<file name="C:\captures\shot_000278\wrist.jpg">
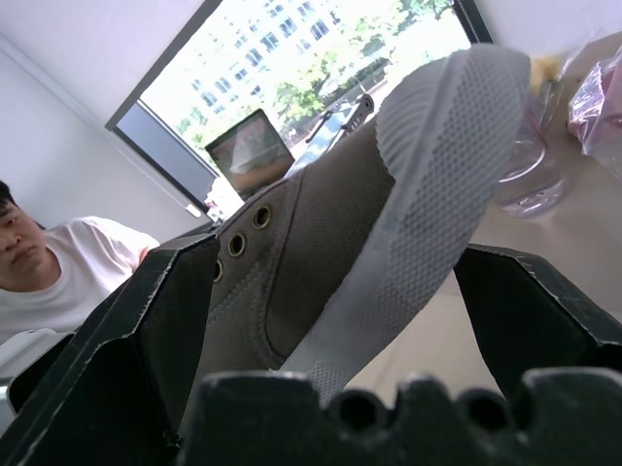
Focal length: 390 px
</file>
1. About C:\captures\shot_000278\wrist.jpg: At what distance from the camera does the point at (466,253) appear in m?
Approximately 0.090 m.
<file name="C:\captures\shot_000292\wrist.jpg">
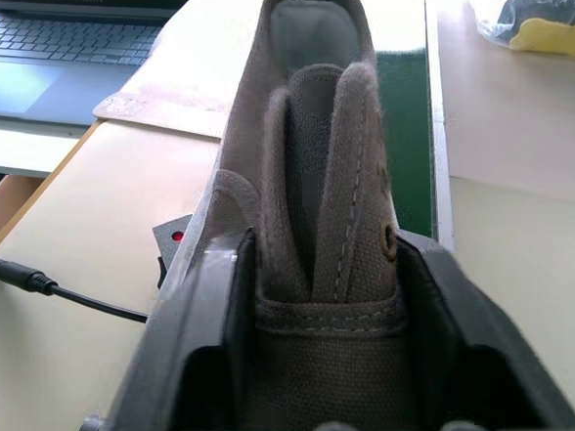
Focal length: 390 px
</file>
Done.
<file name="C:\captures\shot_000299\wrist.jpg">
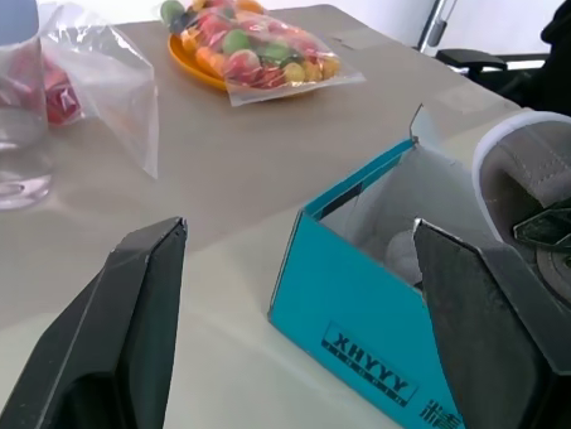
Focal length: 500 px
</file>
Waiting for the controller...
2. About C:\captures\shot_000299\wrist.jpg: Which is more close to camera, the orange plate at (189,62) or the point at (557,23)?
That's the orange plate at (189,62).
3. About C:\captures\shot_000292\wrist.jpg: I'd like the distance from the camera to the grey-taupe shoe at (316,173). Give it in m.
Depth: 0.083 m.
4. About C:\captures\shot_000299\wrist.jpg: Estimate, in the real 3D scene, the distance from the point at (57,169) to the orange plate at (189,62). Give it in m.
Approximately 0.218 m.
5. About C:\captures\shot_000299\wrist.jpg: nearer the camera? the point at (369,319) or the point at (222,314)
It looks like the point at (369,319) is nearer.
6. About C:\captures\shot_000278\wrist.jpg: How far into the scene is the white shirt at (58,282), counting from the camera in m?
Estimated at 0.901 m.
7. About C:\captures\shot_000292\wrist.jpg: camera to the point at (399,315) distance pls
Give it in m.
0.074 m, roughly.
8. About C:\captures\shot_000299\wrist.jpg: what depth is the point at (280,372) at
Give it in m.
0.281 m or so.
